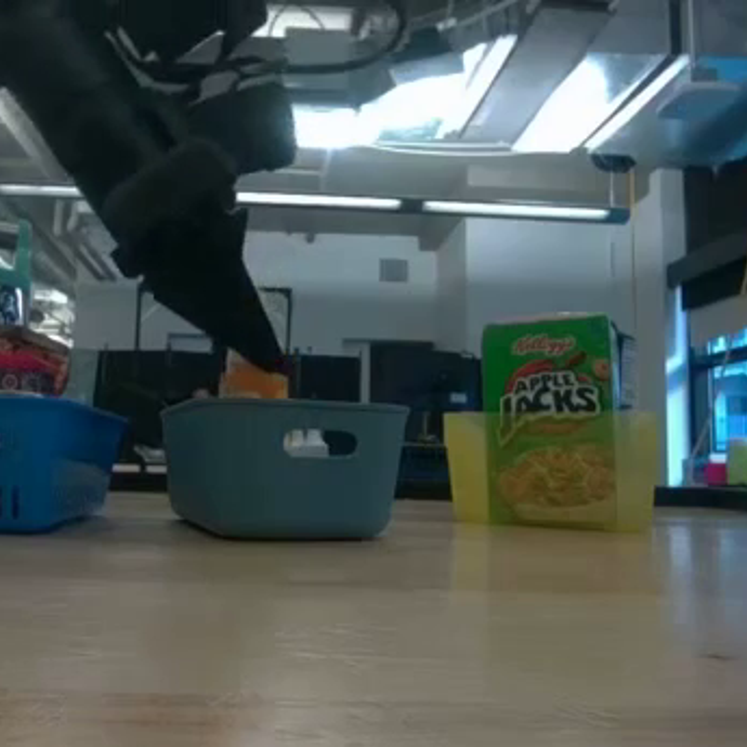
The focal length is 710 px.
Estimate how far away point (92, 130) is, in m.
0.333
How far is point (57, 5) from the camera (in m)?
0.333
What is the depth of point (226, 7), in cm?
35.0
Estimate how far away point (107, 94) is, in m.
0.334
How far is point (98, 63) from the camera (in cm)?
33.5
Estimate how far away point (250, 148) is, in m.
0.345
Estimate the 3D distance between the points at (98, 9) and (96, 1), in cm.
0.8
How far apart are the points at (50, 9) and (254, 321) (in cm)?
17.4
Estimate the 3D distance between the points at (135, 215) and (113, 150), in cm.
8.0
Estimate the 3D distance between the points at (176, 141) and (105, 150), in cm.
7.4
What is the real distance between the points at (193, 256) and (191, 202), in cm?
5.1
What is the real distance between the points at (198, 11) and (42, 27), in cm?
7.4
